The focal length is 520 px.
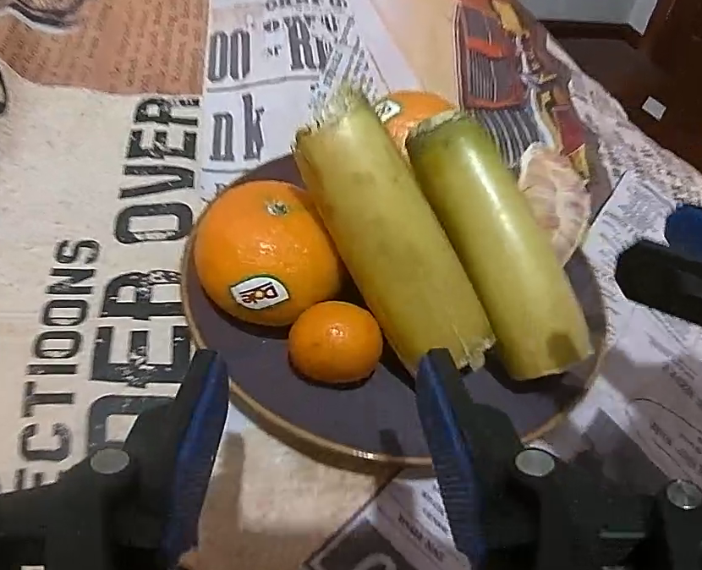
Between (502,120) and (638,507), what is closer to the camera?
(638,507)

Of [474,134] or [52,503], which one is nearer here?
[52,503]

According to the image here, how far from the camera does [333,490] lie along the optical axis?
0.605ft

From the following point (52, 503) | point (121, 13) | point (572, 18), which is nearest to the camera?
point (52, 503)

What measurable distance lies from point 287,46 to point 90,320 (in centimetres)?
23.9

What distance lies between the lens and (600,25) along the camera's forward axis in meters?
1.765

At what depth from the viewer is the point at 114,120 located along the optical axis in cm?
28.6

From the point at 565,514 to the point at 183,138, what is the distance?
28.6cm

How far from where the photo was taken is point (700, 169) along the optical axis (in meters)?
1.399

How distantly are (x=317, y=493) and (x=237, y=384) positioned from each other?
0.051m

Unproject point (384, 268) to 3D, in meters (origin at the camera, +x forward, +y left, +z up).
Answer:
(0.183, -0.012, 0.006)

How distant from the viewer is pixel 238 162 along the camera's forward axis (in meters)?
0.291

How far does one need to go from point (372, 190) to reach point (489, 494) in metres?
0.123

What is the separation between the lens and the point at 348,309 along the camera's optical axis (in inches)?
7.47

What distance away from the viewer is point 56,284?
0.215 meters

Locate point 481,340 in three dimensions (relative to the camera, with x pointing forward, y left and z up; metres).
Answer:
(0.188, -0.048, -0.021)

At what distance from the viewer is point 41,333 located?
0.198 metres

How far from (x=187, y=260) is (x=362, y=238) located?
85 mm

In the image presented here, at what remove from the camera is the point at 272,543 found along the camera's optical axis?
0.170 metres

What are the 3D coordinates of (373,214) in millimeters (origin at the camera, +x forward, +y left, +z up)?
(180, -8, 24)

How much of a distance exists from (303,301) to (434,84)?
0.718 ft

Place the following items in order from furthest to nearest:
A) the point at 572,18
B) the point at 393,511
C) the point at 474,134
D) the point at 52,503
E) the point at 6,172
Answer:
the point at 572,18 > the point at 6,172 > the point at 474,134 > the point at 393,511 > the point at 52,503
